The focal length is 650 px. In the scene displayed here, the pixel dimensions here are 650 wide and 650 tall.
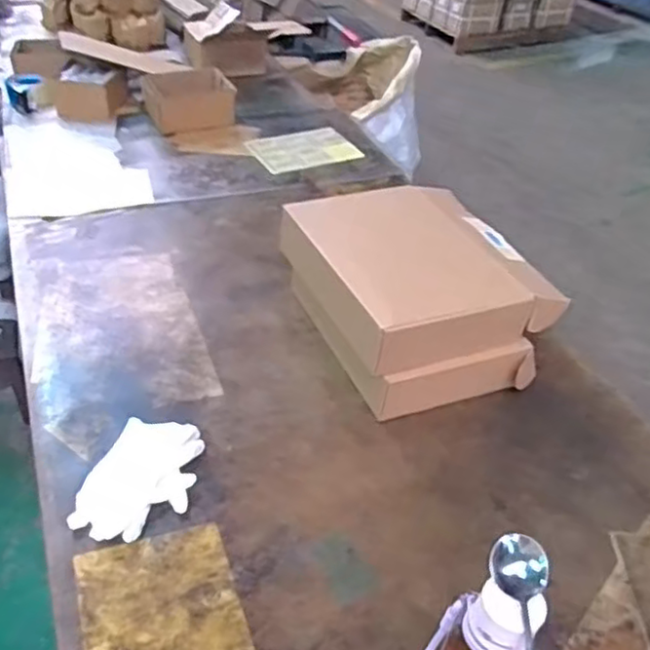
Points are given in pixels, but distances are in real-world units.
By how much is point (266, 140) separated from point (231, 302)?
2.103 feet

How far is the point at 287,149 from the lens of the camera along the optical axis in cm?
164.1

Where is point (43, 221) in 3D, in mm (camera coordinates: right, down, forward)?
(-580, -209, 1334)

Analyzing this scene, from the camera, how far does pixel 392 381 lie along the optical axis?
0.939m

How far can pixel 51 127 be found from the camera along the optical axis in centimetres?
166.3

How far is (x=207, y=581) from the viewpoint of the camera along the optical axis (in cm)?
75.0

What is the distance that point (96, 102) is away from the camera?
5.539 ft

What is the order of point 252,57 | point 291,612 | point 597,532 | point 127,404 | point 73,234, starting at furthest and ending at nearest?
point 252,57 → point 73,234 → point 127,404 → point 597,532 → point 291,612

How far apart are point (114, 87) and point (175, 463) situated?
122.3 cm

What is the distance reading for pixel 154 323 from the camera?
1111 mm

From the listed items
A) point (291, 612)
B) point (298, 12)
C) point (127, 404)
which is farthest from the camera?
point (298, 12)

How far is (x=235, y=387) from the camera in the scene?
39.91 inches

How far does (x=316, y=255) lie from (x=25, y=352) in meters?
0.495

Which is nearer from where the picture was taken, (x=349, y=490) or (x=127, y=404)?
(x=349, y=490)

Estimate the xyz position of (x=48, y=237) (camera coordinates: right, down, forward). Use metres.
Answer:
(-0.554, -0.173, 1.295)

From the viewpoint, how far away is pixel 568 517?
87.4 centimetres

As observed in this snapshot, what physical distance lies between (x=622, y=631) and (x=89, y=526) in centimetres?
65.3

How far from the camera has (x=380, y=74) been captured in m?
2.590

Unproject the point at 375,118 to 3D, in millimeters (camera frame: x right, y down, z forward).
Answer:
(157, -650, 2167)

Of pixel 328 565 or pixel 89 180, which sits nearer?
pixel 328 565

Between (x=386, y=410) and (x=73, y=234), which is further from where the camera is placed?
(x=73, y=234)

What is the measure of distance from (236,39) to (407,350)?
139.5 cm

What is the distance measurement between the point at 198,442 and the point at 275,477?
0.122m
